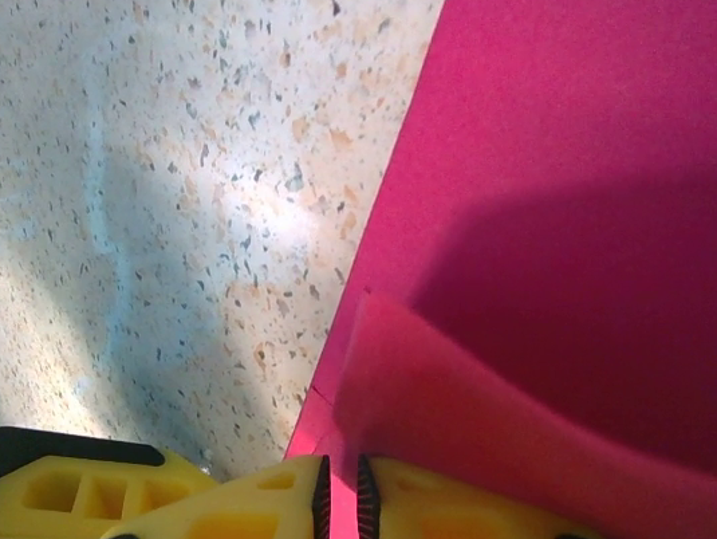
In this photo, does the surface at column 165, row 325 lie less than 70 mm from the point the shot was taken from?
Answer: no
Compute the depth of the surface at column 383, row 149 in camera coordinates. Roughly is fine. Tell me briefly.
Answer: The estimated depth of the surface at column 383, row 149 from the camera is 77 mm.
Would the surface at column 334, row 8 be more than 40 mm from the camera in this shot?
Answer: yes
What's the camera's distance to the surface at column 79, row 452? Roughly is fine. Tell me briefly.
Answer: The camera is separated from the surface at column 79, row 452 by 116 mm.
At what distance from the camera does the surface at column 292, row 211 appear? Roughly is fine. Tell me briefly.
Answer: The surface at column 292, row 211 has a depth from the camera of 92 mm.
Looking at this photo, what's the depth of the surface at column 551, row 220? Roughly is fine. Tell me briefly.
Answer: Measured from the camera, the surface at column 551, row 220 is 62 mm away.
